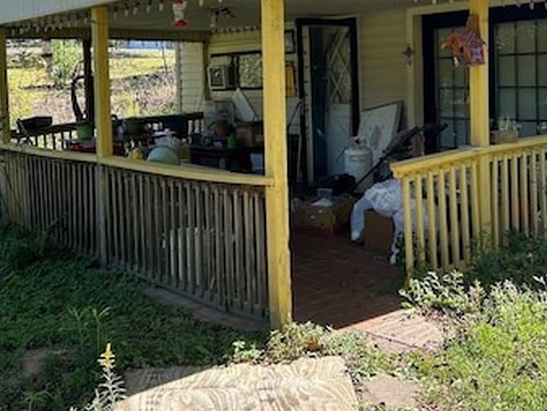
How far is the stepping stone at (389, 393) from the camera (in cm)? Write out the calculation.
Opposite edges: (359, 389), (418, 396)
True span ≈ 31.1 cm
Span in pixels = √((418 − 359)² + (396 − 389)²) = 59 px
Focal length ≈ 660 px
Depth = focal length × true span ÷ span in pixels = 660 × 31.1 ÷ 59 = 347.9 cm
